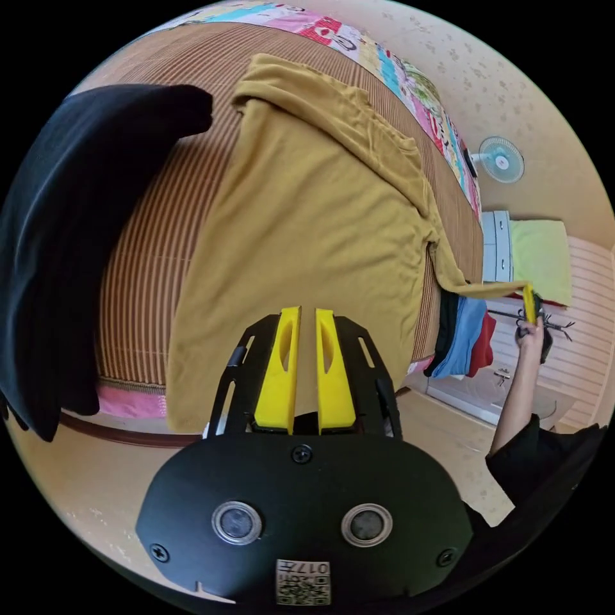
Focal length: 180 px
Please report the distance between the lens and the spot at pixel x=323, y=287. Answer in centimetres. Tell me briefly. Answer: The camera is separated from the spot at pixel x=323, y=287 by 23.9 centimetres.
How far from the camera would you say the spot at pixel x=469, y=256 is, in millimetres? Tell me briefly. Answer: In camera coordinates, the spot at pixel x=469, y=256 has a depth of 667 millimetres.
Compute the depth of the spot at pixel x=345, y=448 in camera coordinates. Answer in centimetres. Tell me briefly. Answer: The spot at pixel x=345, y=448 sits 4.7 centimetres from the camera.
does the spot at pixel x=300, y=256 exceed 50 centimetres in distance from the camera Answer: No
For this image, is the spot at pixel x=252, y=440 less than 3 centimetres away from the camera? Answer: No
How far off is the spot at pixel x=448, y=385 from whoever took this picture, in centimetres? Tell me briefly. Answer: The distance between the lens and the spot at pixel x=448, y=385 is 214.8 centimetres.
